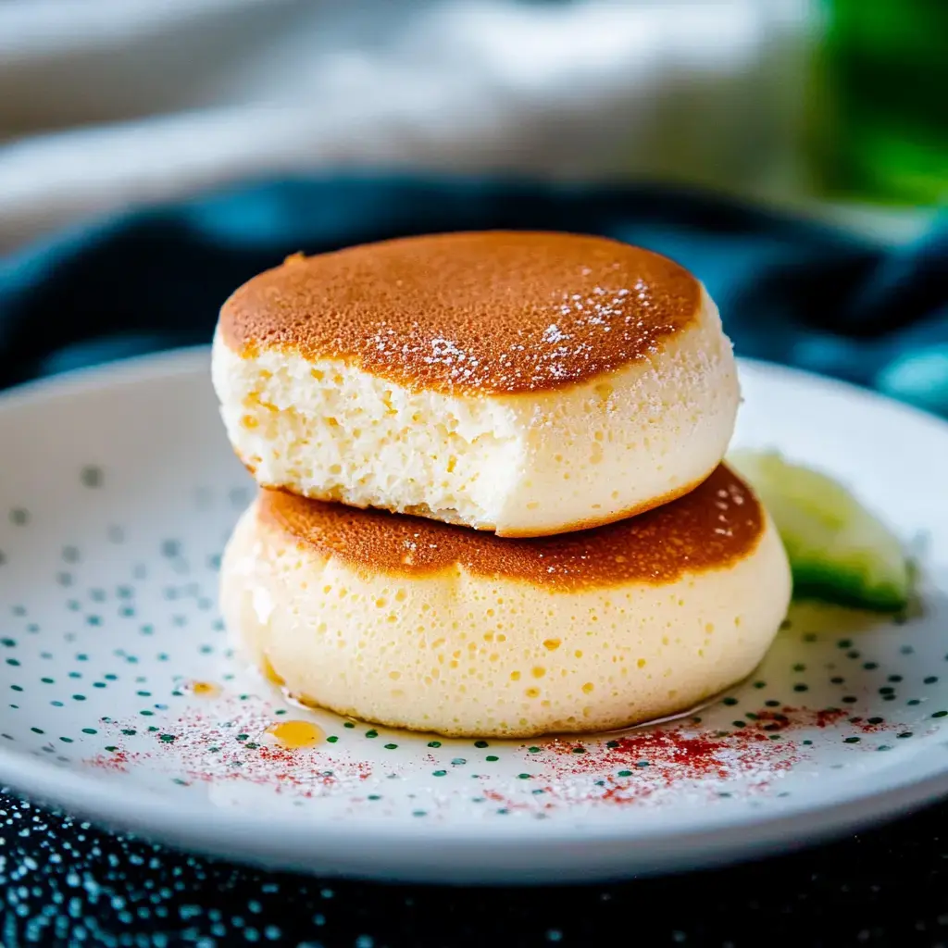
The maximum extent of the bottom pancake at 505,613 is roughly 4in.
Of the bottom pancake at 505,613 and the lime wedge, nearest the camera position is the bottom pancake.
